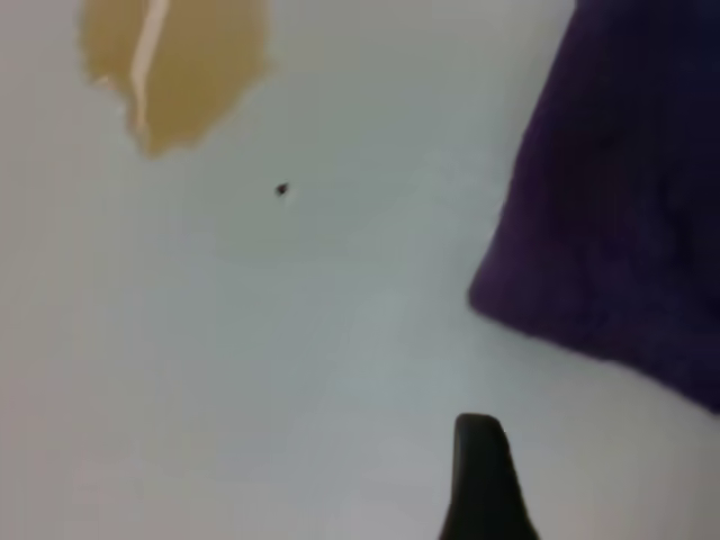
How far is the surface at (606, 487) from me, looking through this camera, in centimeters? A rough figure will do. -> In camera coordinates, the surface at (606, 487) has a depth of 22 centimeters.
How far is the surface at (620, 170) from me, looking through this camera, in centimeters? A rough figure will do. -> In camera coordinates, the surface at (620, 170) has a depth of 20 centimeters.
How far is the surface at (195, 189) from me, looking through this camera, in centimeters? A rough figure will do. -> In camera coordinates, the surface at (195, 189) has a depth of 24 centimeters.
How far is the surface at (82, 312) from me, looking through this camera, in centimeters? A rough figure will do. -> In camera coordinates, the surface at (82, 312) has a depth of 26 centimeters.
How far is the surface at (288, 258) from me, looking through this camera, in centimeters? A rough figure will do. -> In camera coordinates, the surface at (288, 258) has a depth of 24 centimeters.
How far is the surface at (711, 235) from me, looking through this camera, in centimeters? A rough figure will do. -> In camera coordinates, the surface at (711, 235) has a depth of 19 centimeters.
